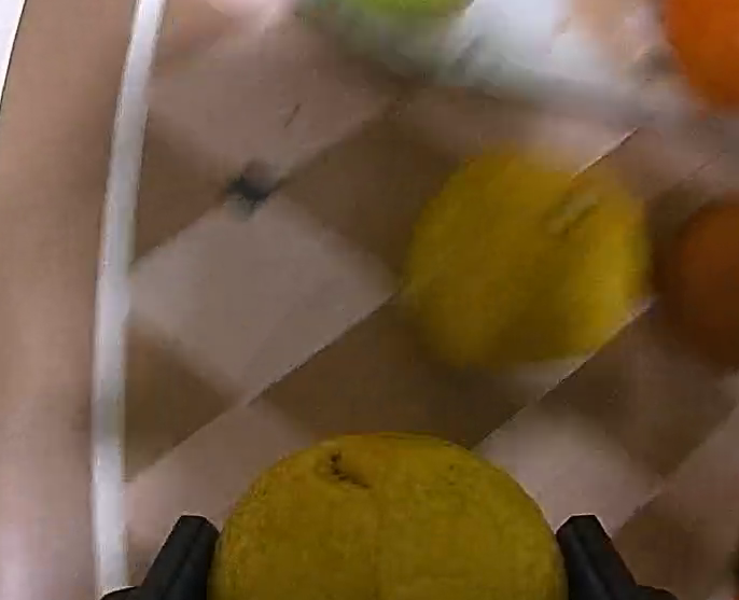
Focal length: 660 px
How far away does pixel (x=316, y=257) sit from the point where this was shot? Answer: About 19.9 cm.
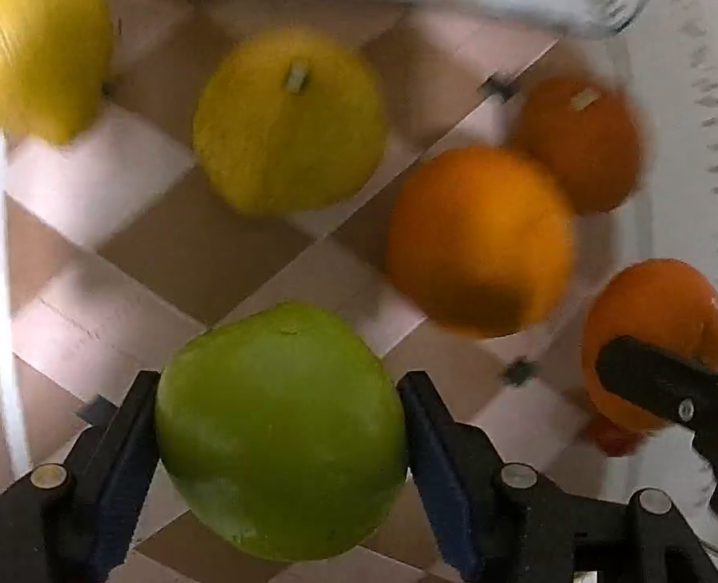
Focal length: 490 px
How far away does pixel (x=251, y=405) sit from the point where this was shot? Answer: About 8.5 cm.
